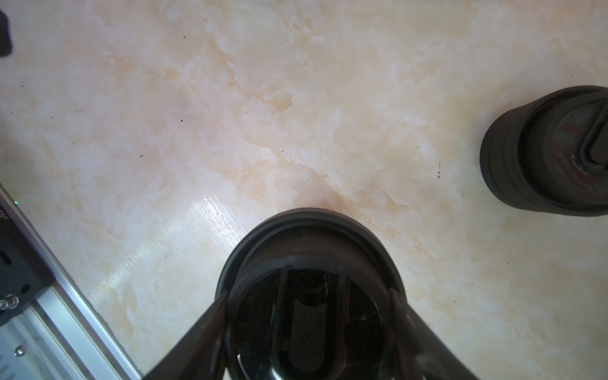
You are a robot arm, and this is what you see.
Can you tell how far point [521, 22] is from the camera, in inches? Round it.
7 inches
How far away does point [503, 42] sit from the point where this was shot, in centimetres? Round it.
19 centimetres
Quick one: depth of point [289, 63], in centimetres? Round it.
20 centimetres
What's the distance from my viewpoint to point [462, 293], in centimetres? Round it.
20 centimetres
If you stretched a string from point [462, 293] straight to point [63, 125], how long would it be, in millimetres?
406 millimetres
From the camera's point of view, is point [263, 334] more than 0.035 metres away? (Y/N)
Y
